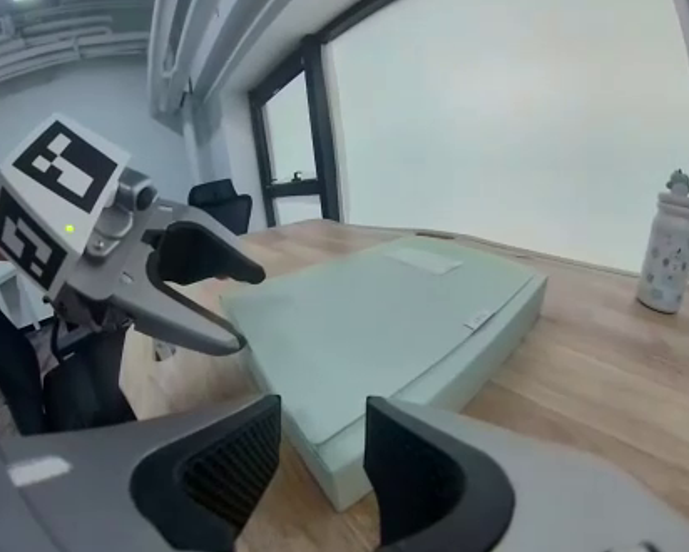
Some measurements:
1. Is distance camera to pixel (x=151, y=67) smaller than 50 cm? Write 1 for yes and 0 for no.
0
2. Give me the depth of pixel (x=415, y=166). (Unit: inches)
41.5 in
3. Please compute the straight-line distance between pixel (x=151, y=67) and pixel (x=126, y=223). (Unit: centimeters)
230.3 cm
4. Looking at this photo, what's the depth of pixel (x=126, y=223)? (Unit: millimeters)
128 mm
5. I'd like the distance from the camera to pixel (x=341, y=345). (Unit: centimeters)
17.3 cm
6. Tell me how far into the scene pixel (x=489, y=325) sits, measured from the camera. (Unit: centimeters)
18.5 cm
